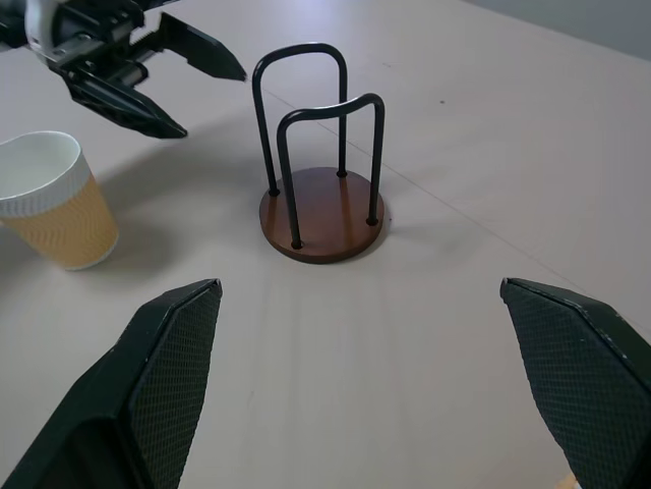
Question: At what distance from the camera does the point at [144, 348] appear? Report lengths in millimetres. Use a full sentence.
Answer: Measured from the camera, the point at [144, 348] is 66 millimeters away.

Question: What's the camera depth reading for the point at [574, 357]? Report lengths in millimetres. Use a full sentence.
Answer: The point at [574, 357] lies at roughly 75 millimeters from the camera.

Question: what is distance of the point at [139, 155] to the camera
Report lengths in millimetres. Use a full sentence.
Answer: The camera sees the point at [139, 155] at a depth of 406 millimeters.

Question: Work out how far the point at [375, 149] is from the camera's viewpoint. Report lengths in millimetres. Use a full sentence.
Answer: Judging by eye, the point at [375, 149] is 285 millimeters from the camera.

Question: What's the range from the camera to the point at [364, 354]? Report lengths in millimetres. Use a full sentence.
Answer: In camera coordinates, the point at [364, 354] has a depth of 260 millimeters.

